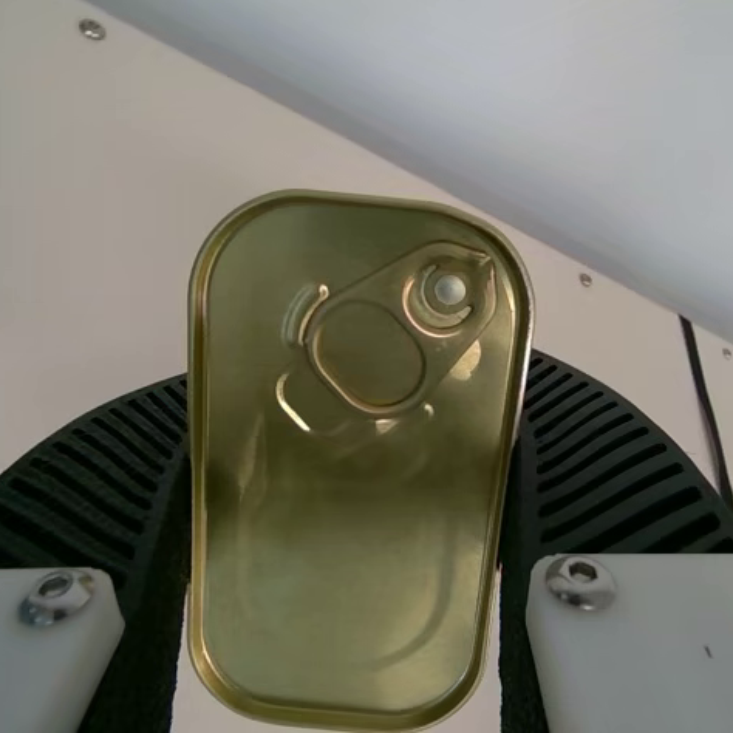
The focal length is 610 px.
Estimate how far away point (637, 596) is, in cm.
6.5
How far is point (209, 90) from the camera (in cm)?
39.3
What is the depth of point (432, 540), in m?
0.102
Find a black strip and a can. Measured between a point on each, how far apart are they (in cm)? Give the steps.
Black strip: pixel (718, 453), depth ≈ 60.9 cm
Can: pixel (361, 339), depth ≈ 9.7 cm
Offset in the image plane ≈ 34.5 cm
Depth offset = 60.9 − 9.7 = 51.2 cm
Distance = √(offset in the image plane² + depth offset²) = √(34.5² + 51.2²) = 61.7 cm
